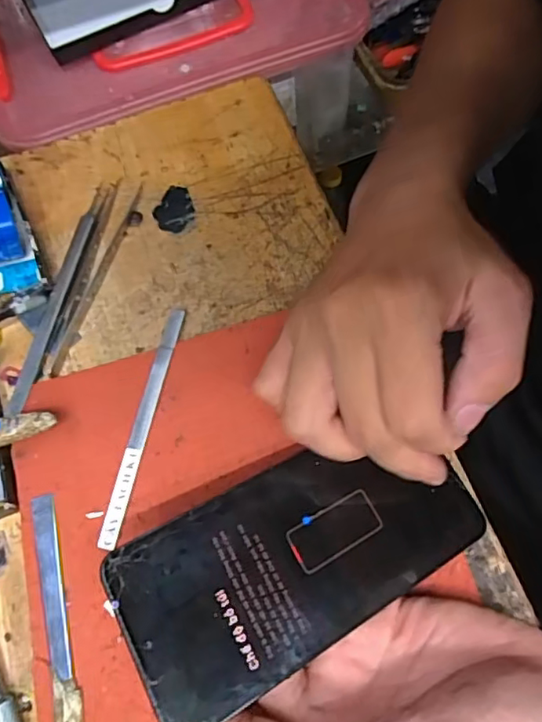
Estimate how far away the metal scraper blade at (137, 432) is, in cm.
30.4
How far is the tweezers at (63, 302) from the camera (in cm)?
33.5
